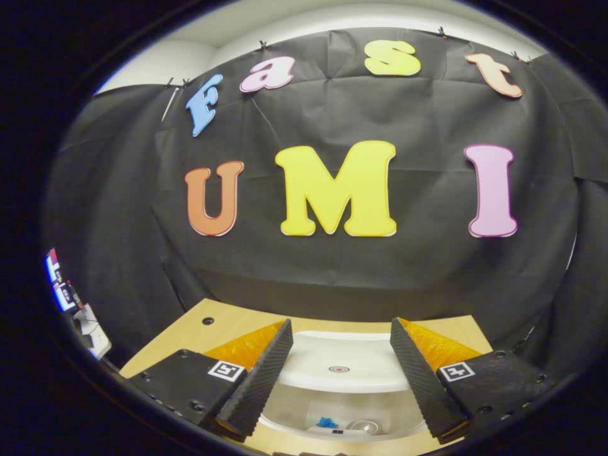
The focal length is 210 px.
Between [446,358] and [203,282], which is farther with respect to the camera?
[203,282]

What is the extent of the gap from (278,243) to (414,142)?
0.53 metres

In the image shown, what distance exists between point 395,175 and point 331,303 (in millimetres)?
495

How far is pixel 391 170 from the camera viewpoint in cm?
48.0

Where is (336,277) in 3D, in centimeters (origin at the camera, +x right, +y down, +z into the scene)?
(9.7, 17.4, 59.9)

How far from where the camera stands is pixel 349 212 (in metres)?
0.55

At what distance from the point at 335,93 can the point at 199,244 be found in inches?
31.63

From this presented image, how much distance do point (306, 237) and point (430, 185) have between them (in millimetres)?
395

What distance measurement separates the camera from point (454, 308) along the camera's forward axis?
48.5 cm

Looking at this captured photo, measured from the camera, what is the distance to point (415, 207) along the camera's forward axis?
0.47m

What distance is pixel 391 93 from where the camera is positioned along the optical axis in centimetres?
42.9

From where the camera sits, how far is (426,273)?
495 millimetres

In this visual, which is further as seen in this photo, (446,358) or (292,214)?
(292,214)

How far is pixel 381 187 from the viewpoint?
49.9cm

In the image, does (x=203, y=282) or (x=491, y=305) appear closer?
(x=491, y=305)

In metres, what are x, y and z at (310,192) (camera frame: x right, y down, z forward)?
(0.015, -0.114, 0.572)

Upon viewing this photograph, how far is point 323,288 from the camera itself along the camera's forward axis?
0.62 metres
